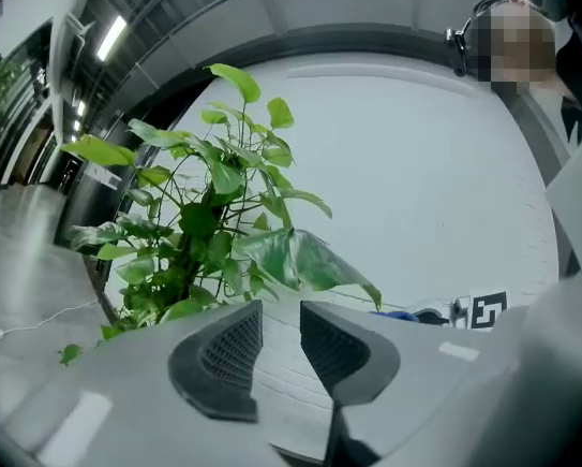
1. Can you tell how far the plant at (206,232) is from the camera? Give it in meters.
0.419 m or so.
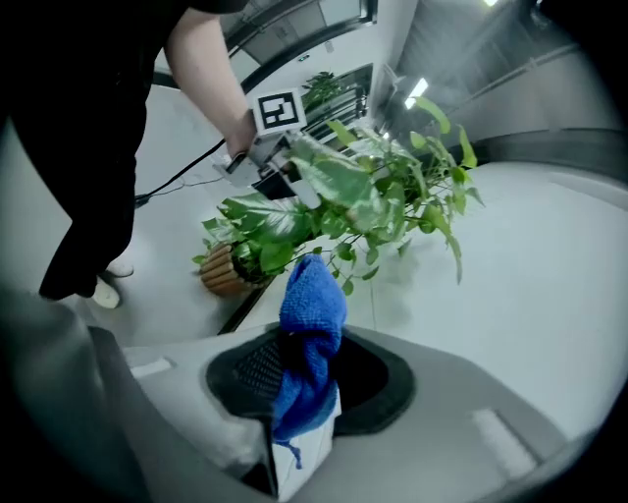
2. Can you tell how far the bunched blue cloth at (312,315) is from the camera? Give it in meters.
0.075 m or so.
